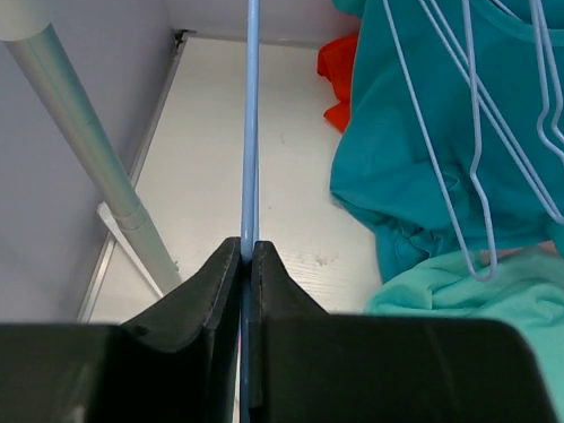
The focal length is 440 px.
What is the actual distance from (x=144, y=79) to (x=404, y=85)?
38.6 centimetres

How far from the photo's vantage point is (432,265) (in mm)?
519

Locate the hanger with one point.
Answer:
[251, 89]

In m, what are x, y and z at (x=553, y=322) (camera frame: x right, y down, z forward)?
(0.291, 0.119, 0.487)

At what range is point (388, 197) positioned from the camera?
55.9cm

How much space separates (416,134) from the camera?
59.7cm

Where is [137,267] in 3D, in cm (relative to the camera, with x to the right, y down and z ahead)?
(-18.8, 7.3, 56.9)

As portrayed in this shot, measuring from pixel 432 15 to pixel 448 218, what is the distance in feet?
0.756

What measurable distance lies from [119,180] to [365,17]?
0.419 m

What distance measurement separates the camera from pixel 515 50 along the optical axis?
41.3 cm

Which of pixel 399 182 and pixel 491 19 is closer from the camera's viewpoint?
pixel 491 19

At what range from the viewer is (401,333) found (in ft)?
0.115

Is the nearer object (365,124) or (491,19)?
(491,19)

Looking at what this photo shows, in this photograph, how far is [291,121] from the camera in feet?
2.213

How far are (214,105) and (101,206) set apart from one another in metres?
0.239

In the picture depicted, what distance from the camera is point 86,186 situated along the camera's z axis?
550 millimetres

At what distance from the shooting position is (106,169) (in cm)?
25.2
